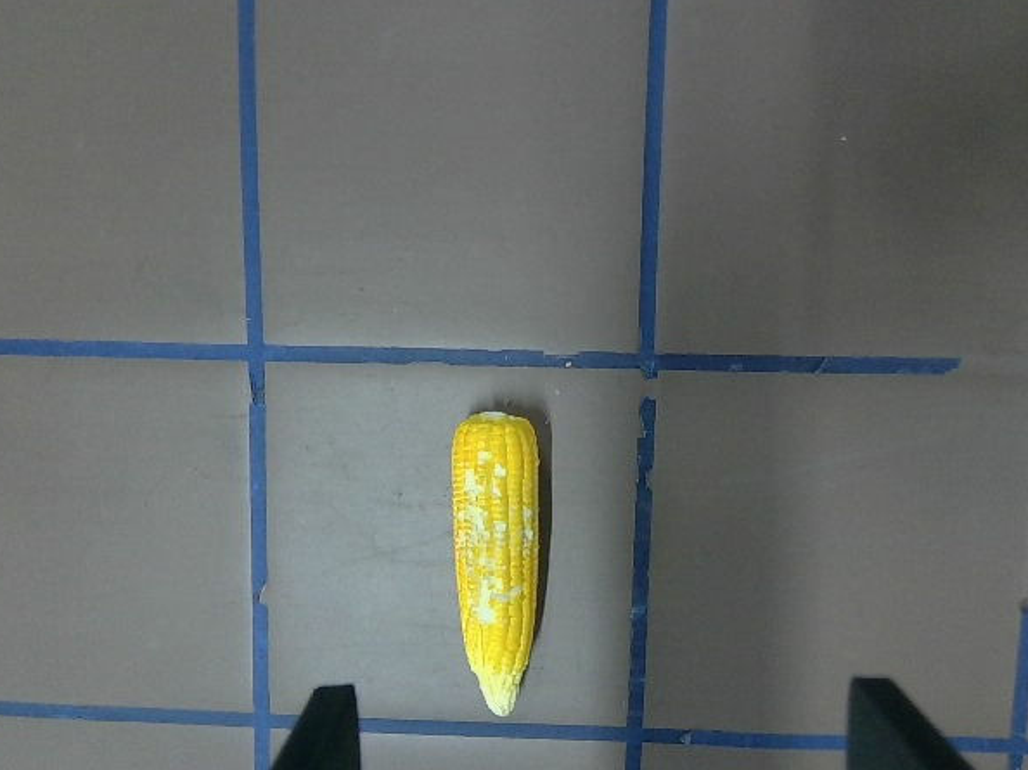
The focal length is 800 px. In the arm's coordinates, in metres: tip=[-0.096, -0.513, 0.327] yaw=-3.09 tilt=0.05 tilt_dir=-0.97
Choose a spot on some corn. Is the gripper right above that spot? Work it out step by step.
Corn: pixel (492, 443)
Going straight down, the gripper lands at: (572, 456)
Gap right in the picture ≈ -0.050 m
Gap up in the picture ≈ 0.015 m
Picture right, in the arm's axes = (cos(yaw), sin(yaw)) = (cos(-3.09), sin(-3.09)) = (-0.999, -0.052)
Picture up, in the arm's axes = (-sin(yaw), cos(yaw)) = (0.052, -0.999)
Move = gap right · picture right + gap up · picture up = -0.050 · (-0.999, -0.052) + 0.015 · (0.052, -0.999) = (0.051, -0.012) m
Target = tip + move = (-0.096, -0.513) + (0.051, -0.012) = (-0.045, -0.525) m
Length of the move = √(0.051² + (-0.012)²) = 0.052 m
Lined up (within 0.02 m)? 0.052 ≥ 0.02, so no
